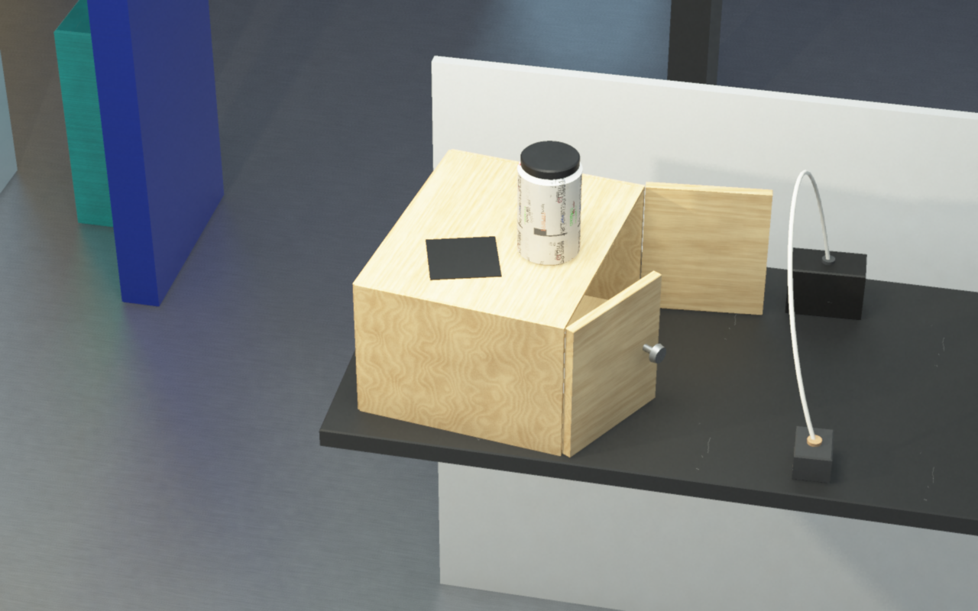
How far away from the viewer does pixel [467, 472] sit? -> 3.99 m.
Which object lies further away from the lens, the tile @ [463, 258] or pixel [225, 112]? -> Pixel [225, 112].
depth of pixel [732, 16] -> 6.00 m.
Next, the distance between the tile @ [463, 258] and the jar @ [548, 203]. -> 0.15 m.
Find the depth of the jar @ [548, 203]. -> 2.93 m.
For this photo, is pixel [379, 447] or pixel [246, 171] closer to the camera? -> Pixel [379, 447].
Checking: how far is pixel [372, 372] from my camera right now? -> 3.03 m.
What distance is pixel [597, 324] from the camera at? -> 2.90 m.
